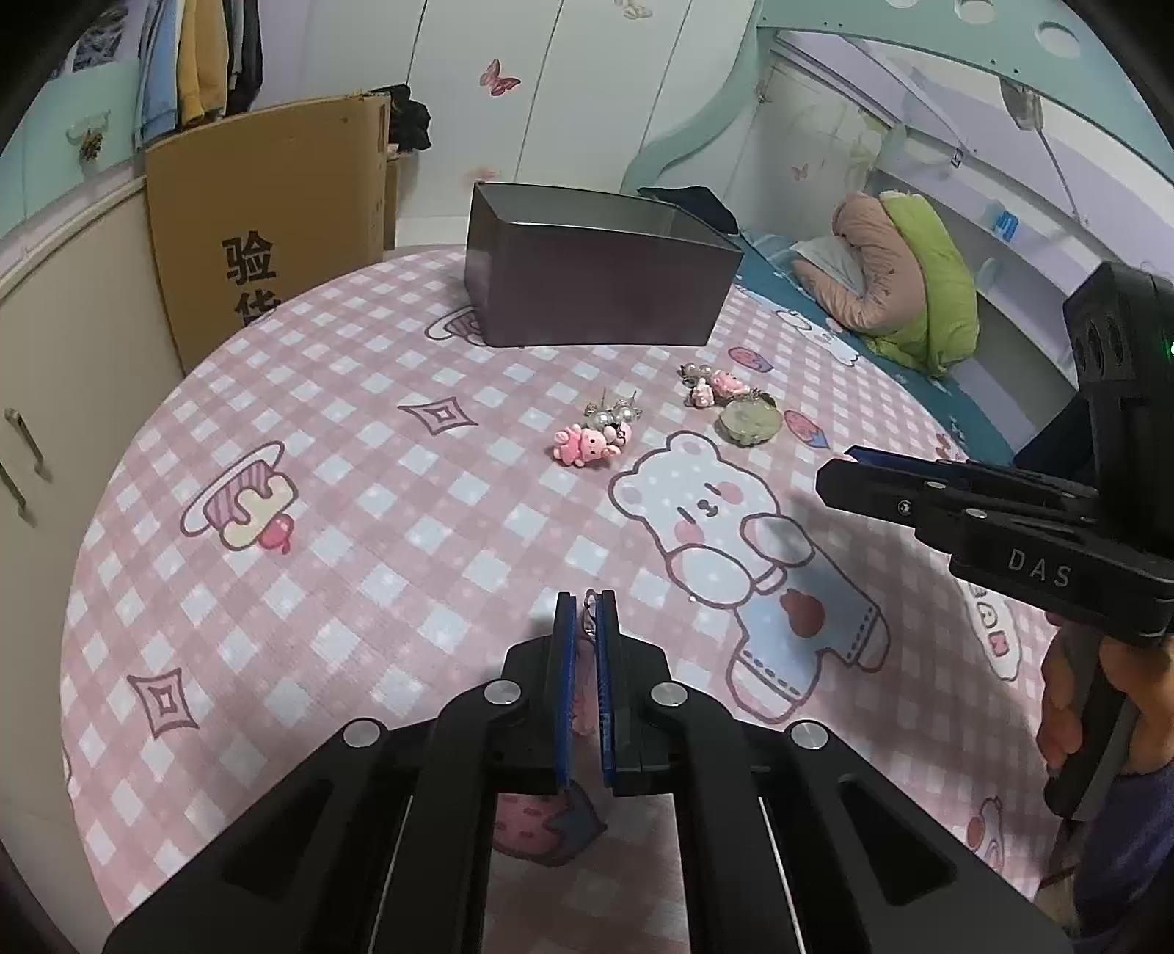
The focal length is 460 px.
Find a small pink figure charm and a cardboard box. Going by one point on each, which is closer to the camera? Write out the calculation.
Small pink figure charm: at (580, 445), depth ≈ 17.5 cm
Cardboard box: at (266, 203), depth ≈ 49.3 cm
Comparison: 17.5 < 49.3
Answer: small pink figure charm
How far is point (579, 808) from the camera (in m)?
0.100
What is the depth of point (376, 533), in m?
0.140
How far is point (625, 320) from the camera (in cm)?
23.8
